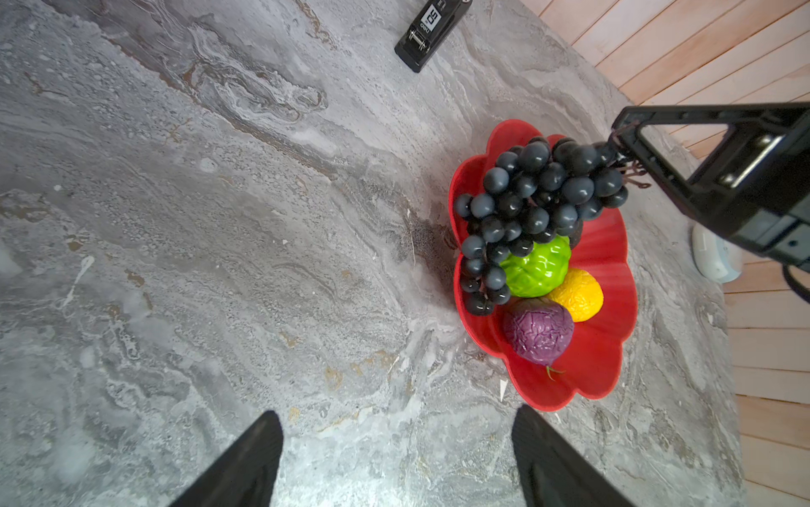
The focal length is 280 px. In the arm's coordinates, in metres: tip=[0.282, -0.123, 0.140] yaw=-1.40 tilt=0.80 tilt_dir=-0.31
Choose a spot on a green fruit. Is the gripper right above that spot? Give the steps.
Green fruit: pixel (537, 270)
Spot straight below the gripper: (318, 373)
Gap right in the picture: about 0.165 m
Gap up in the picture: about 0.072 m
Picture right, in the arm's axes = (cos(yaw), sin(yaw)) = (cos(-1.40), sin(-1.40)) = (0.170, -0.985)
Picture up, in the arm's axes = (-sin(yaw), cos(yaw)) = (0.985, 0.170)
Move = gap right * picture right + gap up * picture up = 0.165 * (0.170, -0.985) + 0.072 * (0.985, 0.170) = (0.099, -0.150) m
Goal = tip + move = (0.282, -0.123) + (0.099, -0.150) = (0.381, -0.273) m
Length of the move = sqrt(0.099^2 + (-0.150)^2) = 0.180 m
Lined up (within 0.02 m)? 0.180 >= 0.02, so no
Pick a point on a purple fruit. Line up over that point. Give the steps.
Purple fruit: pixel (539, 329)
Spot straight below the gripper: (318, 373)
Gap right in the picture: about 0.163 m
Gap up in the picture: about 0.027 m
Picture right, in the arm's axes = (cos(yaw), sin(yaw)) = (cos(-1.40), sin(-1.40)) = (0.170, -0.985)
Picture up, in the arm's axes = (-sin(yaw), cos(yaw)) = (0.985, 0.170)
Move = gap right * picture right + gap up * picture up = 0.163 * (0.170, -0.985) + 0.027 * (0.985, 0.170) = (0.054, -0.156) m
Goal = tip + move = (0.282, -0.123) + (0.054, -0.156) = (0.336, -0.279) m
Length of the move = sqrt(0.054^2 + (-0.156)^2) = 0.165 m
Already lined up (within 0.02 m)? 0.165 >= 0.02, so no
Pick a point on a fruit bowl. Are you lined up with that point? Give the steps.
Fruit bowl: pixel (584, 387)
Spot straight below the gripper: (318, 373)
Gap right in the picture: about 0.238 m
Gap up in the picture: about -0.023 m
Picture right, in the arm's axes = (cos(yaw), sin(yaw)) = (cos(-1.40), sin(-1.40)) = (0.170, -0.985)
Picture up, in the arm's axes = (-sin(yaw), cos(yaw)) = (0.985, 0.170)
Move = gap right * picture right + gap up * picture up = 0.238 * (0.170, -0.985) + (-0.023) * (0.985, 0.170) = (0.018, -0.238) m
Goal = tip + move = (0.282, -0.123) + (0.018, -0.238) = (0.300, -0.361) m
Length of the move = sqrt(0.018^2 + (-0.238)^2) = 0.239 m
Lined up (within 0.02 m)? 0.239 >= 0.02, so no
